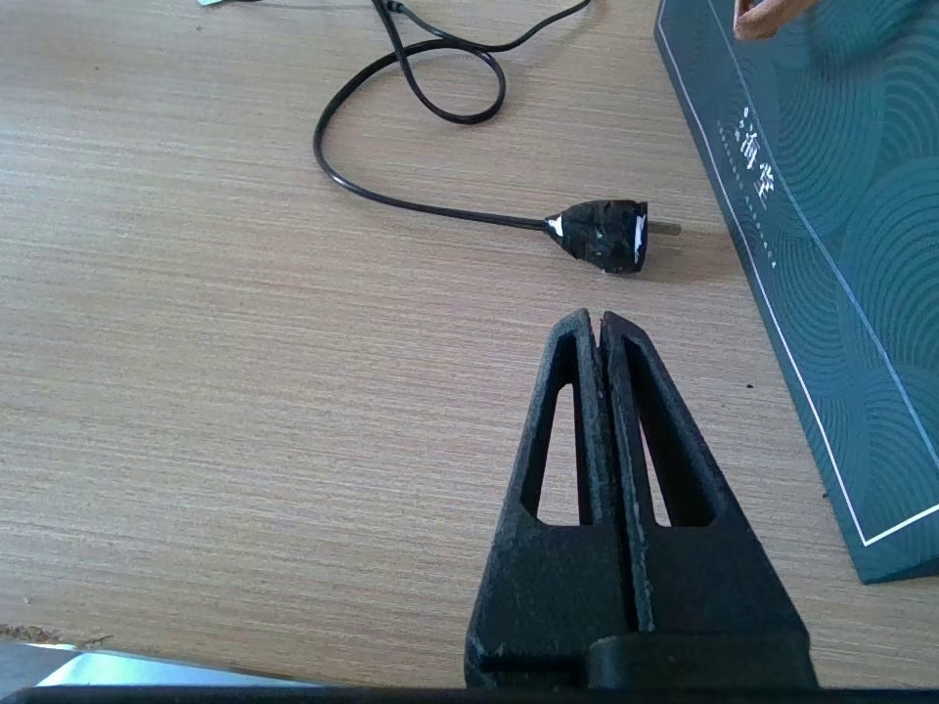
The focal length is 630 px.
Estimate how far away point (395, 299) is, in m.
0.27
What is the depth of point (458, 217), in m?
0.30
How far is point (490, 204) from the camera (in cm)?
30.2
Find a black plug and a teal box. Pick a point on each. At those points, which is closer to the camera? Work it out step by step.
Black plug: pixel (600, 228), depth ≈ 26.9 cm
Teal box: pixel (929, 135), depth ≈ 16.9 cm
Depths: 16.9 < 26.9
Answer: teal box
